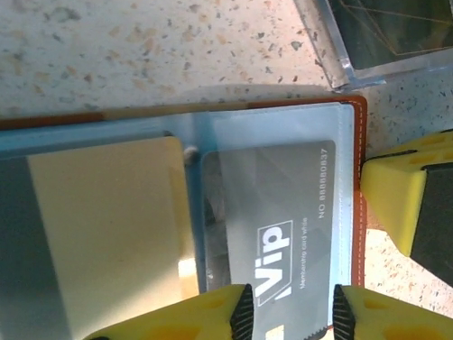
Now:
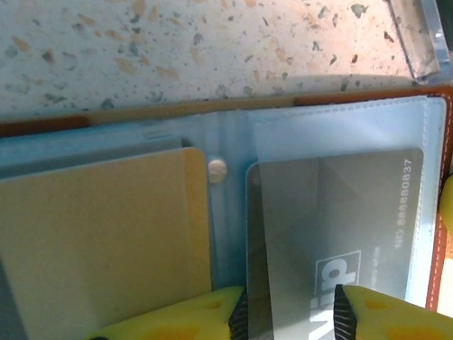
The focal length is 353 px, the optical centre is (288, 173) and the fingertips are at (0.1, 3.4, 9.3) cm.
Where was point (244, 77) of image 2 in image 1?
[219, 91]
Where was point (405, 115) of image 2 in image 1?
[324, 116]
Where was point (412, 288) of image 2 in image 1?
[336, 250]
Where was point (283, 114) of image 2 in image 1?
[237, 114]
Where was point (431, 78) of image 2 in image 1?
[344, 88]
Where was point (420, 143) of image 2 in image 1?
[336, 137]
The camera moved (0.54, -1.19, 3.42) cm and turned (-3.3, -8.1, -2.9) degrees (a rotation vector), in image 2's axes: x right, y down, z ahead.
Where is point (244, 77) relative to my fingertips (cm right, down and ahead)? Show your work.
Same point in image 1: (219, 91)
Lens distortion: small
Corrected for the turn = (219, 91) rotated by (3.3, 8.1, 2.9) degrees = (274, 69)
Parallax in x = 274 − 244 = 30 px
Pixels from centre = 274 − 288 = -14 px
Depth = (focal length × move right − pixels from centre × move ahead) ÷ parallax = (353 × 0.54 − (-14) × 3.42) ÷ 30 = (190.62 − (-47.88)) ÷ 30 = 238.5 ÷ 30 = 8.0 cm
Right of the camera = (x − centre x) × depth ÷ focal length = (244 − 288) × 8.0 ÷ 353 = -1.0 cm
Down from the camera = (y − centre y) × depth ÷ focal length = (77 − 173) × 8.0 ÷ 353 = -2.2 cm
Offset = (right, down, depth) − fingertips = (-1.0, -2.2, 8.0) − (0.1, 3.4, 9.3) = (-1.1, -5.6, -1.3) cm
Between the fingers? no
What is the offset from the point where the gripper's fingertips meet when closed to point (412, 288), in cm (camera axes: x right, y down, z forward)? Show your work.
Same point in image 1: (336, 250)
Lens distortion: small
Corrected for the turn = (336, 250) rotated by (3.3, 8.1, 2.9) degrees = (384, 234)
Parallax in y = 234 − 288 = -54 px
Pixels from centre = 234 − 173 = 61 px
Depth = (focal length × move down − pixels from centre × move ahead) ÷ parallax = (353 × (-1.19) − 61 × 3.42) ÷ (-54) = (-420.07 − 208.62) ÷ (-54) = -628.69 ÷ (-54) = 11.6 cm
Right of the camera = (x − centre x) × depth ÷ focal length = (412 − 288) × 11.6 ÷ 353 = 4.1 cm
Down from the camera = (y − centre y) × depth ÷ focal length = (288 − 173) × 11.6 ÷ 353 = 3.8 cm
Offset = (right, down, depth) − fingertips = (4.1, 3.8, 11.6) − (0.1, 3.4, 9.3) = (4.0, 0.4, 2.3) cm
Between the fingers? no
